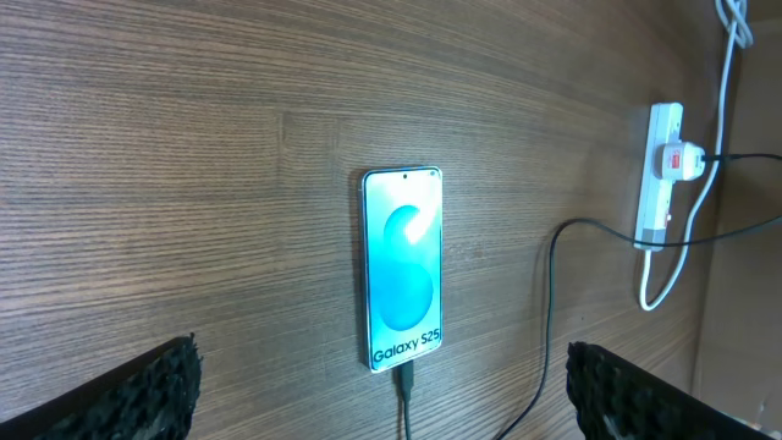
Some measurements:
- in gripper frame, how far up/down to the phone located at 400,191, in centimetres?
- Move 3.1 centimetres down.
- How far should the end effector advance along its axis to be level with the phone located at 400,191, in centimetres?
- I'd say 18.6 centimetres.
